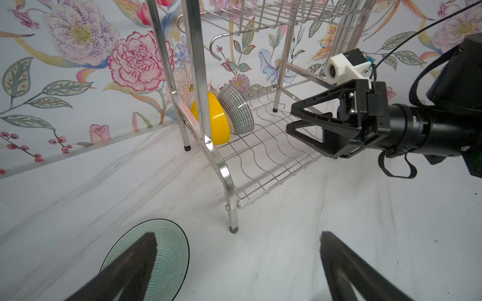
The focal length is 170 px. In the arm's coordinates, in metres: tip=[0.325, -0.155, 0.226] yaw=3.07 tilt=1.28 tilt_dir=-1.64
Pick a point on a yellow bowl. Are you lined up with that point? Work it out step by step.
Yellow bowl: at (218, 122)
Going straight down, the gripper lands: below the picture
Gap right in the picture ≈ -0.036 m
Gap up in the picture ≈ 0.229 m
Picture right, in the arm's axes = (cos(yaw), sin(yaw)) = (cos(3.07), sin(3.07)) = (-0.997, 0.072)
Picture up, in the arm's axes = (-sin(yaw), cos(yaw)) = (-0.072, -0.997)
Move = gap right · picture right + gap up · picture up = -0.036 · (-0.997, 0.072) + 0.229 · (-0.072, -0.997) = (0.019, -0.231) m
Goal = tip + move = (0.325, -0.155) + (0.019, -0.231) = (0.344, -0.386) m
Distance to move = √(0.019² + (-0.231)²) = 0.232 m
Lined up (within 0.02 m)? 0.232 ≥ 0.02, so no
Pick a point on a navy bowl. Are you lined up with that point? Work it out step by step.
Navy bowl: at (236, 112)
Going straight down, the gripper lands: below the picture
Gap right in the picture ≈ -0.002 m
Gap up in the picture ≈ 0.260 m
Picture right, in the arm's axes = (cos(yaw), sin(yaw)) = (cos(3.07), sin(3.07)) = (-0.997, 0.072)
Picture up, in the arm's axes = (-sin(yaw), cos(yaw)) = (-0.072, -0.997)
Move = gap right · picture right + gap up · picture up = -0.002 · (-0.997, 0.072) + 0.260 · (-0.072, -0.997) = (-0.017, -0.259) m
Goal = tip + move = (0.325, -0.155) + (-0.017, -0.259) = (0.308, -0.414) m
Distance to move = √((-0.017)² + (-0.259)²) = 0.260 m
Lined up (within 0.02 m)? 0.260 ≥ 0.02, so no
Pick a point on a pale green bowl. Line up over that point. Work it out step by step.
Pale green bowl: at (167, 250)
Going straight down, the gripper lands: below the picture
Gap right in the picture ≈ -0.112 m
Gap up in the picture ≈ 0.056 m
Picture right, in the arm's axes = (cos(yaw), sin(yaw)) = (cos(3.07), sin(3.07)) = (-0.997, 0.072)
Picture up, in the arm's axes = (-sin(yaw), cos(yaw)) = (-0.072, -0.997)
Move = gap right · picture right + gap up · picture up = -0.112 · (-0.997, 0.072) + 0.056 · (-0.072, -0.997) = (0.108, -0.064) m
Goal = tip + move = (0.325, -0.155) + (0.108, -0.064) = (0.433, -0.219) m
Distance to move = √(0.108² + (-0.064)²) = 0.126 m
Lined up before moving (within 0.02 m)? 0.126 ≥ 0.02, so no
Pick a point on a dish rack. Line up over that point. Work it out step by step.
Dish rack: at (198, 78)
Going straight down, the gripper lands: below the picture
Gap right in the picture ≈ -0.040 m
Gap up in the picture ≈ 0.142 m
Picture right, in the arm's axes = (cos(yaw), sin(yaw)) = (cos(3.07), sin(3.07)) = (-0.997, 0.072)
Picture up, in the arm's axes = (-sin(yaw), cos(yaw)) = (-0.072, -0.997)
Move = gap right · picture right + gap up · picture up = -0.040 · (-0.997, 0.072) + 0.142 · (-0.072, -0.997) = (0.030, -0.144) m
Goal = tip + move = (0.325, -0.155) + (0.030, -0.144) = (0.355, -0.299) m
Distance to move = √(0.030² + (-0.144)²) = 0.147 m
Lined up before moving (within 0.02 m)? 0.147 ≥ 0.02, so no
